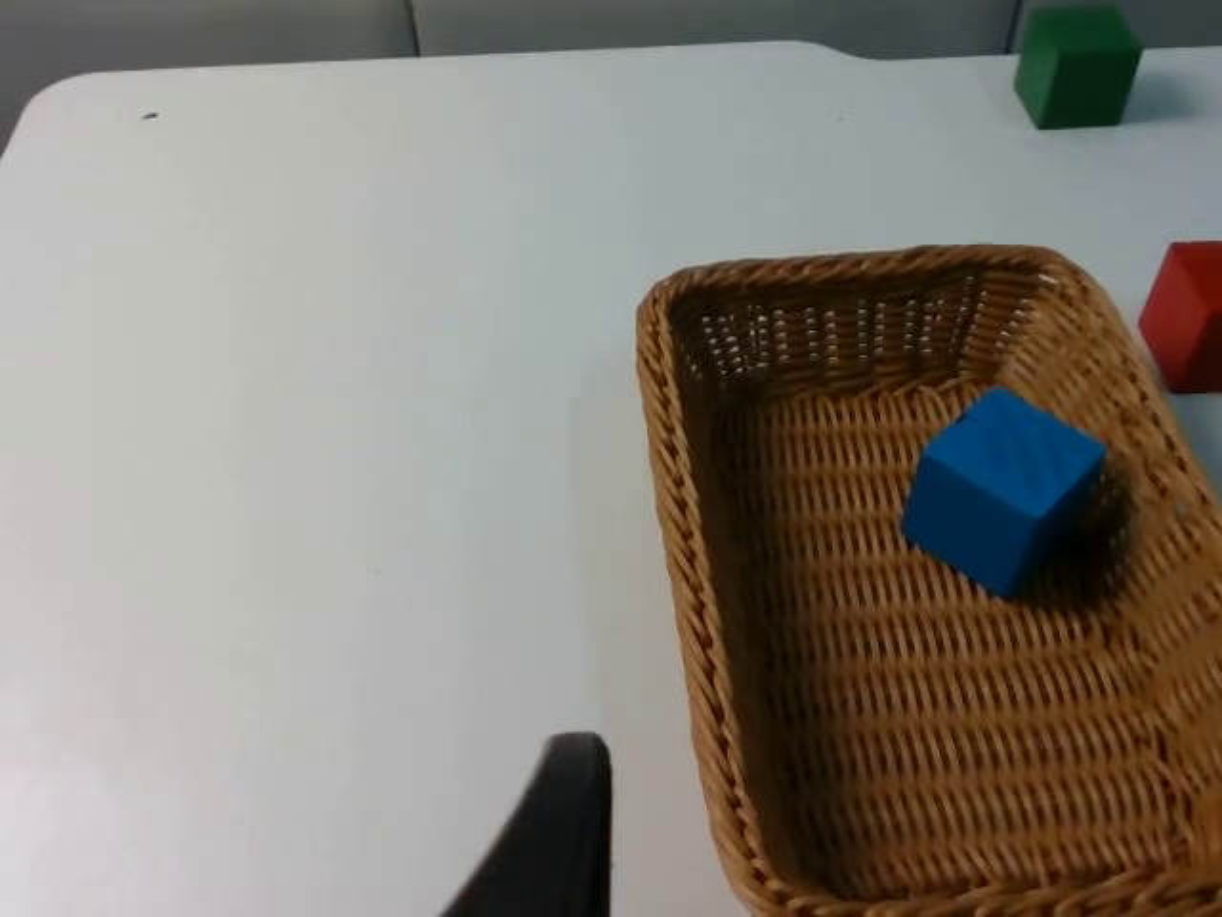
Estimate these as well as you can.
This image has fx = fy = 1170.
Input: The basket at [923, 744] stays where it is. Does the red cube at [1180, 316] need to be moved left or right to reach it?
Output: left
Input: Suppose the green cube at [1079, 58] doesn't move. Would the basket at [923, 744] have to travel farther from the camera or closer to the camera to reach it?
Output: farther
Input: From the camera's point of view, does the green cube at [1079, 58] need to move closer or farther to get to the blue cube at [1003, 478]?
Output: closer
